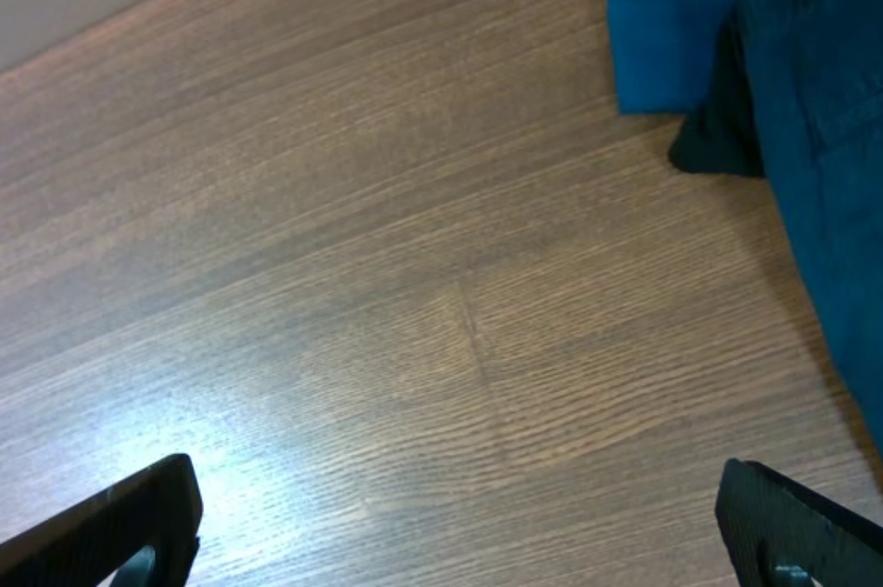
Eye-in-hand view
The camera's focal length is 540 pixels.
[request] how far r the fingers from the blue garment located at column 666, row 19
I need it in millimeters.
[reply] It measures 273 mm.
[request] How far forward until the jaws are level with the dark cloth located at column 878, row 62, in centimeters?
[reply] The dark cloth located at column 878, row 62 is 17.0 cm ahead.
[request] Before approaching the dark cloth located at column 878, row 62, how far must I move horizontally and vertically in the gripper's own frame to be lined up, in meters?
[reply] Go 0.168 m right and 0.063 m up.
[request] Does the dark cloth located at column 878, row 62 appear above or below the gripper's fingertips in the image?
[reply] The dark cloth located at column 878, row 62 appears above the gripper's fingertips in the image.
